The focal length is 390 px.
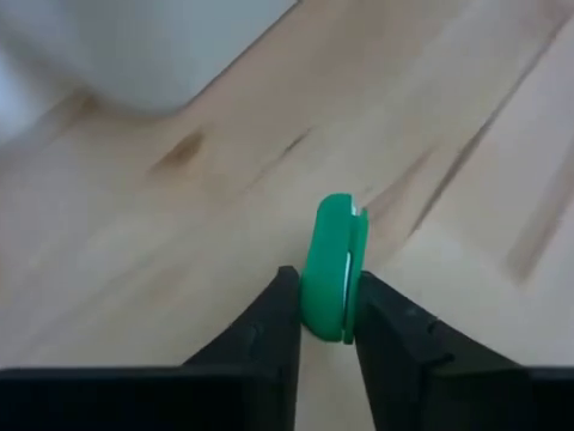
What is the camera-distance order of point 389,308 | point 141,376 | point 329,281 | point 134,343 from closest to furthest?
1. point 141,376
2. point 389,308
3. point 329,281
4. point 134,343

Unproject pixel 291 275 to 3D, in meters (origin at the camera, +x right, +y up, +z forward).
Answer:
(0.001, -0.016, 0.102)

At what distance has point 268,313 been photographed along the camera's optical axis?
3.06 inches

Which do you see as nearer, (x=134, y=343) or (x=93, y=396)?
(x=93, y=396)

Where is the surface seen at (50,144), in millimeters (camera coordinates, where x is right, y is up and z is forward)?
(-101, 30, 166)

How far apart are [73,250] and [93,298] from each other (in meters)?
0.02

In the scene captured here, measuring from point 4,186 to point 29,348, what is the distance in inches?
2.62

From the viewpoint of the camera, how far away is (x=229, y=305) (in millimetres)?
151

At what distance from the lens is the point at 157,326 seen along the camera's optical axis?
5.68 inches

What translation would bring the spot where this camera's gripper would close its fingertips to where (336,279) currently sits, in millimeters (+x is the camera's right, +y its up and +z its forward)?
(2, 3, -4)

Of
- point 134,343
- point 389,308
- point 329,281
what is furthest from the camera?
point 134,343

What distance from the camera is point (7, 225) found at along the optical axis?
15.0 cm

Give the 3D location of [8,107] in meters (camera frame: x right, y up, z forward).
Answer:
(-0.121, 0.047, 0.169)

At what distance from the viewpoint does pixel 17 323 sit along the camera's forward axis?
0.14 metres

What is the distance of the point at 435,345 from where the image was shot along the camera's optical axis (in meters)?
0.07

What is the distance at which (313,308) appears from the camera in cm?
10.2

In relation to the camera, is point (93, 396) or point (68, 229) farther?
point (68, 229)

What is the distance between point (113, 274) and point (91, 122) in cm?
7.1

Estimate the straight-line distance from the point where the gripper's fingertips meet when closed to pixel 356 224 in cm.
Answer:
2.1

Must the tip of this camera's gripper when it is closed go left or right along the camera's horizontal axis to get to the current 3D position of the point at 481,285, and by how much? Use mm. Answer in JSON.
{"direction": "right", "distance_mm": 74}

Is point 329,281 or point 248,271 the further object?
point 248,271

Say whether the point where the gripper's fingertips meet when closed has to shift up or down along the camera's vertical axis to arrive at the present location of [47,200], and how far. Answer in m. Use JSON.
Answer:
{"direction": "up", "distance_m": 0.026}

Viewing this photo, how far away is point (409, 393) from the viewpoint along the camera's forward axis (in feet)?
0.21

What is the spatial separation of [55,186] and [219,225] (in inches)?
2.71

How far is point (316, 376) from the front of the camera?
0.470 ft

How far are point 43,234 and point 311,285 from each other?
0.368ft

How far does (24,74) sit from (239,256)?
0.13 m
